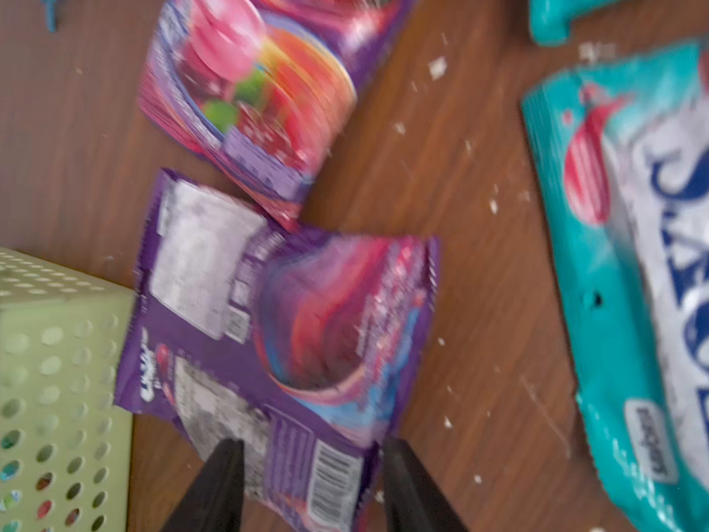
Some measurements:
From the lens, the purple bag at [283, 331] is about 139 millimeters away.
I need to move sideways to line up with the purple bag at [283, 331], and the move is 9 millimeters left.
